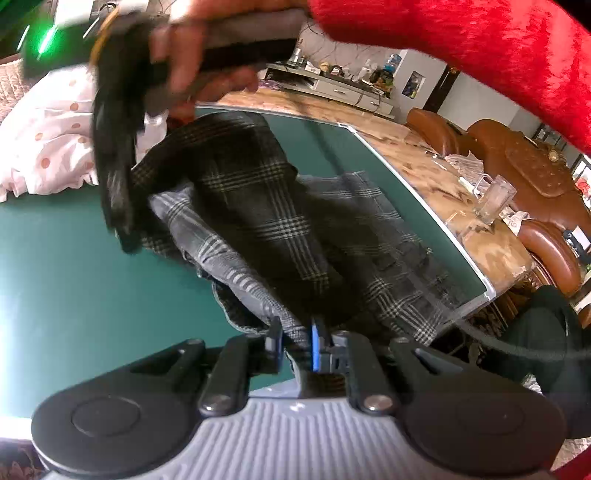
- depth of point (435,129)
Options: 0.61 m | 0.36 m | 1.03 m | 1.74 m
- 1.74 m
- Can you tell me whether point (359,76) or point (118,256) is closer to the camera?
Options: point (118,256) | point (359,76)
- point (118,256)
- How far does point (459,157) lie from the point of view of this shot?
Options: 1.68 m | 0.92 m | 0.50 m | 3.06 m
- 1.68 m
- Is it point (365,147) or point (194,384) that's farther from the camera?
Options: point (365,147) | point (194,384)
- point (365,147)
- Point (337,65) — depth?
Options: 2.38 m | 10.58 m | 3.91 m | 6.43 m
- 2.38 m
